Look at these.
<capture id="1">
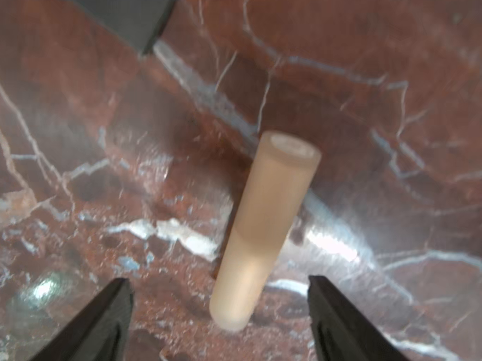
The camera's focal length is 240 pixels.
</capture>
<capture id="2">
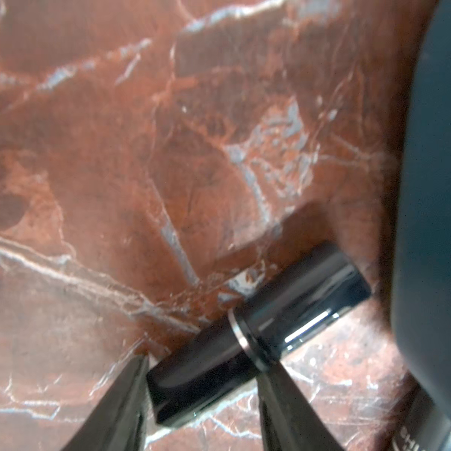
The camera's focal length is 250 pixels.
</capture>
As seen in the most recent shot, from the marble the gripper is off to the right.
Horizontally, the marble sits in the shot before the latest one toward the left.
